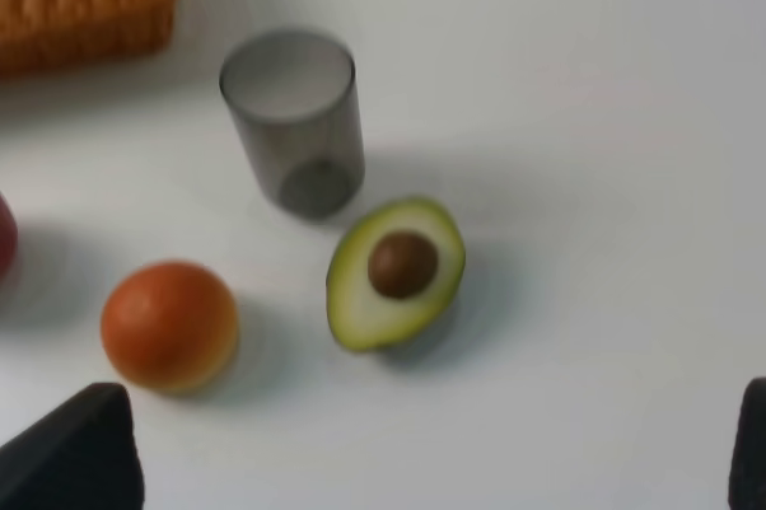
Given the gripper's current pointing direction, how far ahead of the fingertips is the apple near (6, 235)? 0.287m.
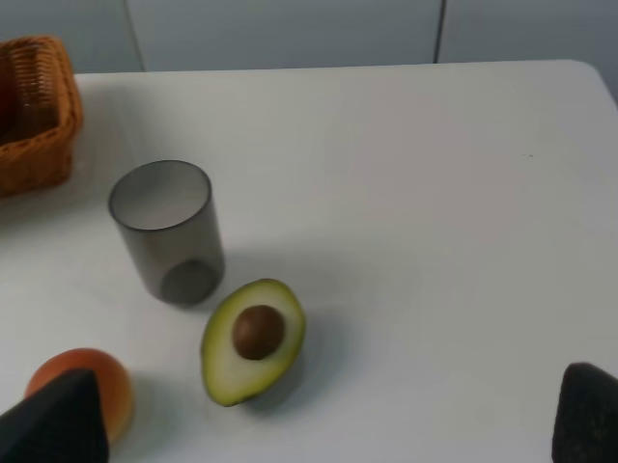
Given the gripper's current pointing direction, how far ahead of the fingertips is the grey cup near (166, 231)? 0.256m.
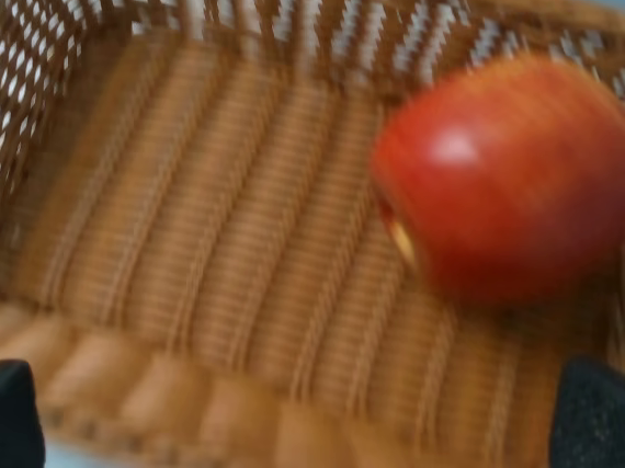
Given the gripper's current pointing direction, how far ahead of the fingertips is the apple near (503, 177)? 0.096m.
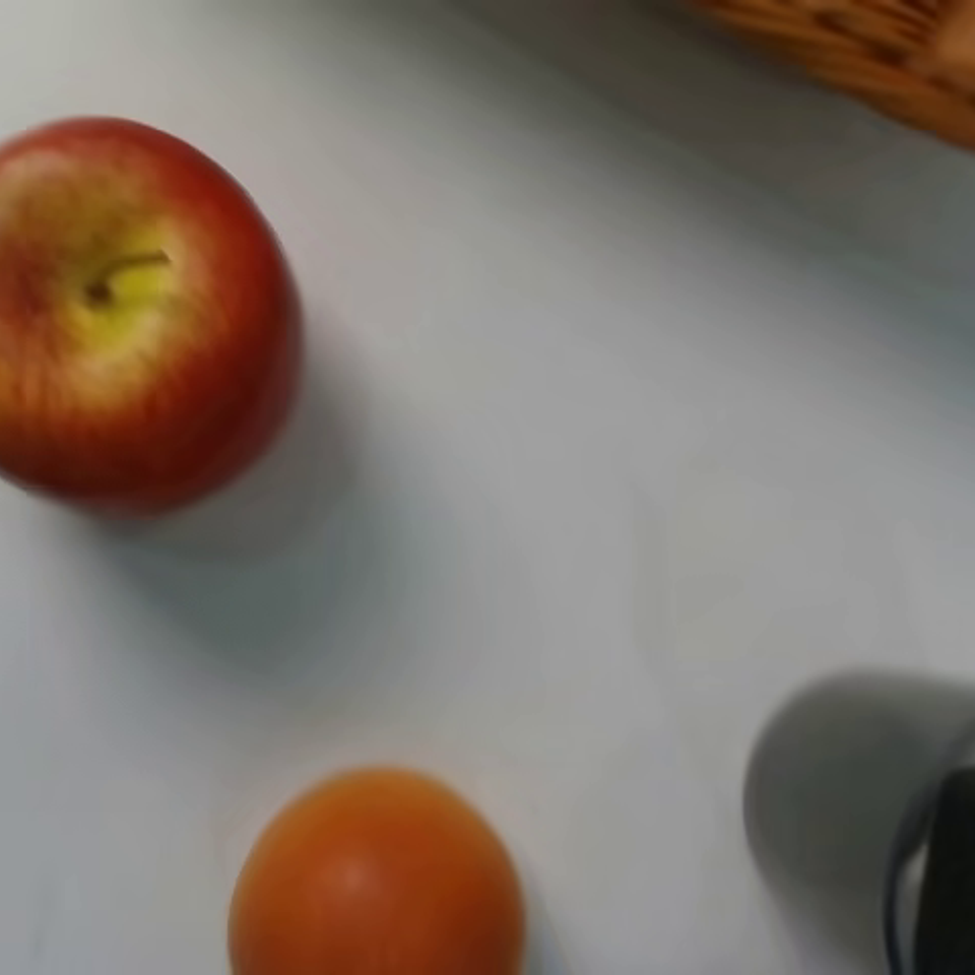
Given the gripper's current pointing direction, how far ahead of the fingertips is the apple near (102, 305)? 0.136m.
